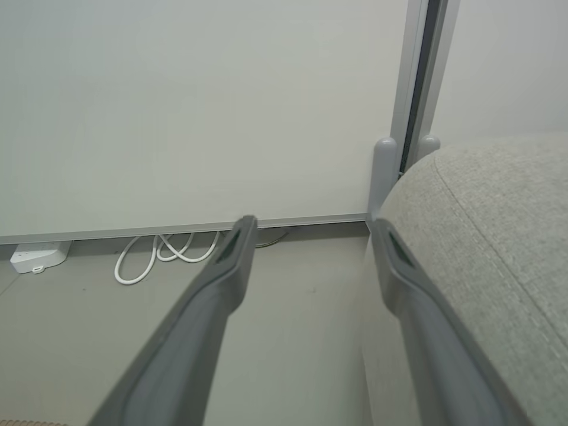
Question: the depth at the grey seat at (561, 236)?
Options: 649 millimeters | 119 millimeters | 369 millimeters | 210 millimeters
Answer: 119 millimeters

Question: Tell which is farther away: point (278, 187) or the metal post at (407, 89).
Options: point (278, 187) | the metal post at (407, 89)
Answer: point (278, 187)

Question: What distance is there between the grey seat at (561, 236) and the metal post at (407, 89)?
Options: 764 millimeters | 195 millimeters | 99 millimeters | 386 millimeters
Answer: 386 millimeters

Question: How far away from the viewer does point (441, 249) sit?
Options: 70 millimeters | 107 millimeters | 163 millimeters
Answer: 163 millimeters

